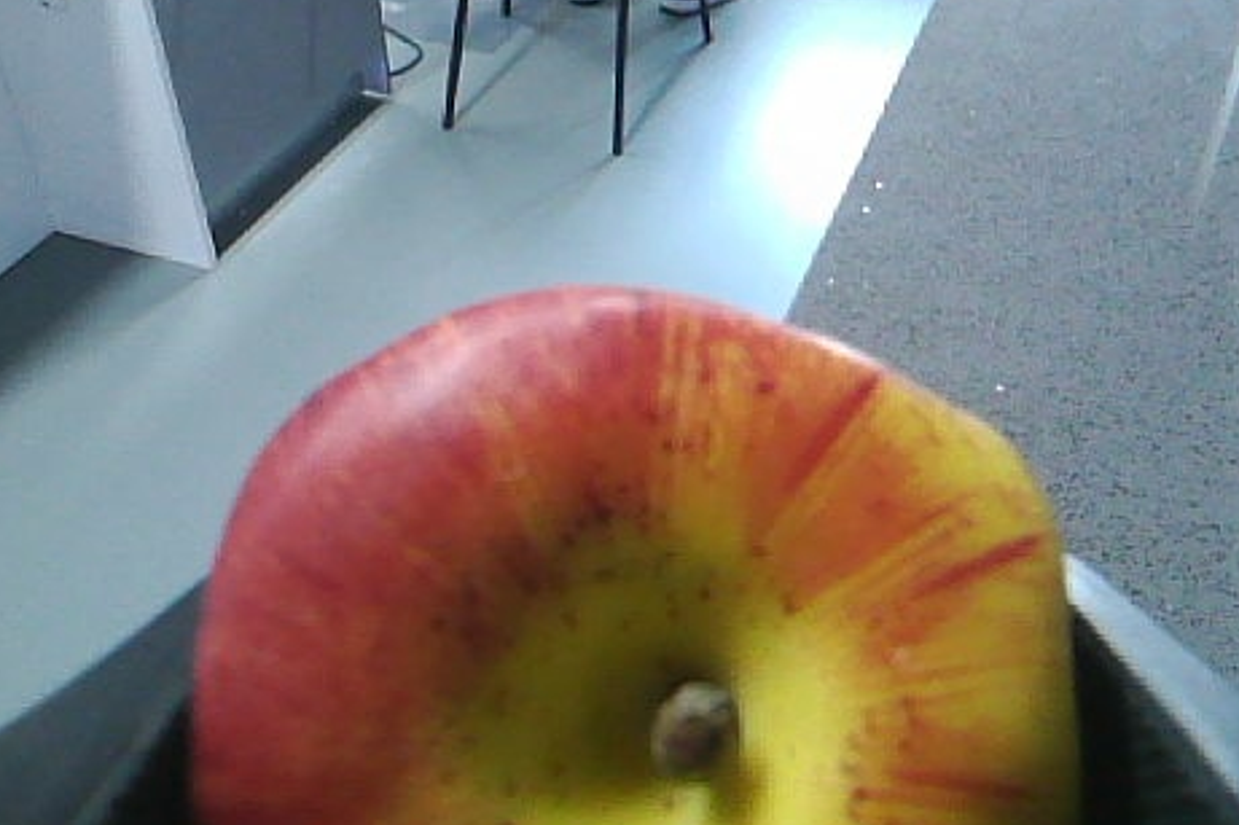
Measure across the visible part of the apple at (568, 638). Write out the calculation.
True size ≈ 5.9 cm
Edges: (200, 638), (1068, 638)
Size in pixels = 1068 - 200 = 868 px
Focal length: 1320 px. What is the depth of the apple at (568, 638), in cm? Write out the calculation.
Depth = focal length · true size / size in pixels = 1320 · 5.9 / 868 = 9.0 cm
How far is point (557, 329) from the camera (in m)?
0.095
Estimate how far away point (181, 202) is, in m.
2.219
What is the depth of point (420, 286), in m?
2.248
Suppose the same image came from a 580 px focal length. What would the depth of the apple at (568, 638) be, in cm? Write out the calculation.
Depth = focal length · true size / size in pixels = 580 · 5.9 / 868 = 3.9 cm
